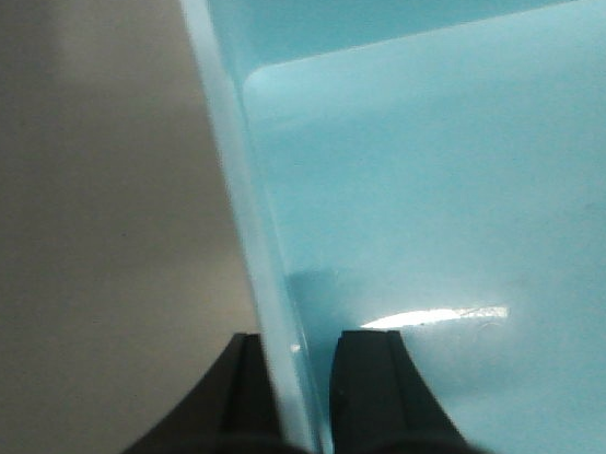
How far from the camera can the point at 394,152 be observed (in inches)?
6.52

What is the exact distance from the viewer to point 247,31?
151 millimetres

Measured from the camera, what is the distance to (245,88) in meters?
0.166

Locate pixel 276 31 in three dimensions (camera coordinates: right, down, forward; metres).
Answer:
(-0.008, -0.056, 0.154)

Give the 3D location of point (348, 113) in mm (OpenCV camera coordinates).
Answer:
(14, -36, 167)

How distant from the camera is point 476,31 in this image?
18.0 centimetres

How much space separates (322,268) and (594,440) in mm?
88

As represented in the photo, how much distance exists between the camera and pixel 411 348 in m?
0.153

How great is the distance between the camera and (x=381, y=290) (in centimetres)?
15.7

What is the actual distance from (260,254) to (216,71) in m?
0.044

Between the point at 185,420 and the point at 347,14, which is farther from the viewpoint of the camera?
the point at 347,14

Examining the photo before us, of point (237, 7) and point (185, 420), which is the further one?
point (237, 7)

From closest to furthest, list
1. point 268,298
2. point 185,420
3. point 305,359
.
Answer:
point 185,420
point 268,298
point 305,359

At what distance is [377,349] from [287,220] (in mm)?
70

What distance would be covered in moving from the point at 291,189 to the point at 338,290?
3.3 cm

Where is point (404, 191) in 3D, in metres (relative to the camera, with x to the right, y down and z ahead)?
(0.031, -0.011, 0.163)

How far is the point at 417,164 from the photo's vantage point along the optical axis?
165 millimetres

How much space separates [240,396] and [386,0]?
0.121 m

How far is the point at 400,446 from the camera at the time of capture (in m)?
0.071

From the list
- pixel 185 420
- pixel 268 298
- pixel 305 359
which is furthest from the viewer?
pixel 305 359

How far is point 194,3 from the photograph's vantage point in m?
0.101

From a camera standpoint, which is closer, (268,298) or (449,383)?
(268,298)

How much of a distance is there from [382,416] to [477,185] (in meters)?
0.103
